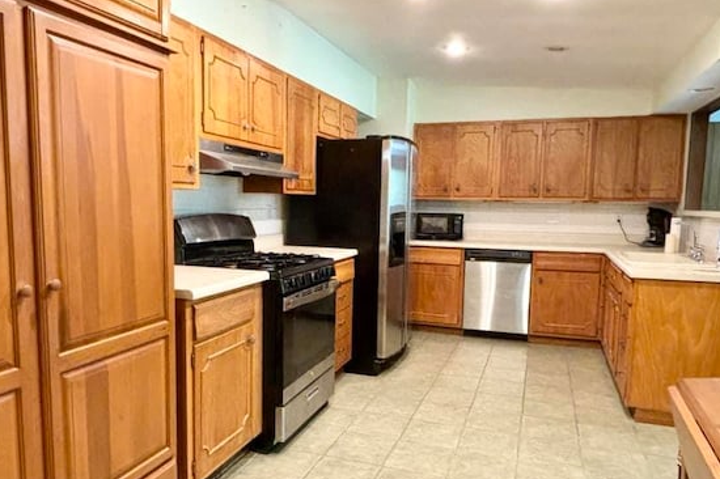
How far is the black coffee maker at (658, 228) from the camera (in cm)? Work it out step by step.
Endpoints: (661, 206), (653, 245)
Physical size ≈ 35.5 cm
Size in pixels = √((661 - 653)² + (245 - 206)²) = 40 px
Focal length ≈ 530 px
Depth = focal length × physical size / size in pixels = 530 × 35.5 / 40 = 470.4 cm
